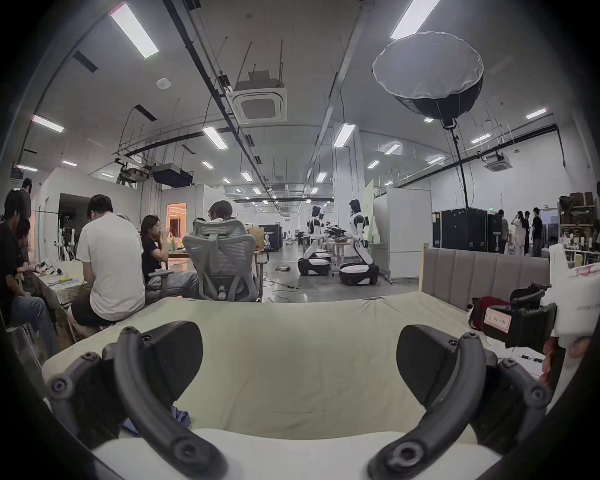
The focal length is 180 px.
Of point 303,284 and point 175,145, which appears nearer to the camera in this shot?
point 303,284

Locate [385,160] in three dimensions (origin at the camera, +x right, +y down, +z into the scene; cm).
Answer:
(383.4, -365.1, 697.9)

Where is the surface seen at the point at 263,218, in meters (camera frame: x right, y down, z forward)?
(-1.636, -0.963, 7.775)

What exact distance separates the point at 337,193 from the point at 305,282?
12.645 ft

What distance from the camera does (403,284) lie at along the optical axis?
9.056ft

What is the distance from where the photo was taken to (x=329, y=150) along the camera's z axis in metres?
6.55

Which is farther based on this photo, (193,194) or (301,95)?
(193,194)

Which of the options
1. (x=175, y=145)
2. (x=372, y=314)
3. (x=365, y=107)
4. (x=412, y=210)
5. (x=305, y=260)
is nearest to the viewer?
(x=372, y=314)

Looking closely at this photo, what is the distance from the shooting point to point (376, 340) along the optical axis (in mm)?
642

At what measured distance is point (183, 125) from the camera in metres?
4.13

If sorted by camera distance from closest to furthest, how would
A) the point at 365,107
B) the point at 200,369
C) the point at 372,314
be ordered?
the point at 200,369, the point at 372,314, the point at 365,107

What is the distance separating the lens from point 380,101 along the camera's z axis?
13.091 feet

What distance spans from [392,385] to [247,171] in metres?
8.28

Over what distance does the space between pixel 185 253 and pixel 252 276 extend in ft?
3.43

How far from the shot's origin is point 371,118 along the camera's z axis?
496.7 cm

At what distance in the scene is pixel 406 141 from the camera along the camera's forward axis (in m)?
6.05

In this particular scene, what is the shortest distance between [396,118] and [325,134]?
2774 mm

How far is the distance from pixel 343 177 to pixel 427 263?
5416 millimetres

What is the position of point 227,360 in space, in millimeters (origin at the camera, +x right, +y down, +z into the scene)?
(-270, 441, 522)

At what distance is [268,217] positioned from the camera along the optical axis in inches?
307.54

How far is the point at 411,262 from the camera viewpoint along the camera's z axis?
2929mm

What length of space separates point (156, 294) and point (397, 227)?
11.877 ft

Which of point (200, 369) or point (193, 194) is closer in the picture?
point (200, 369)
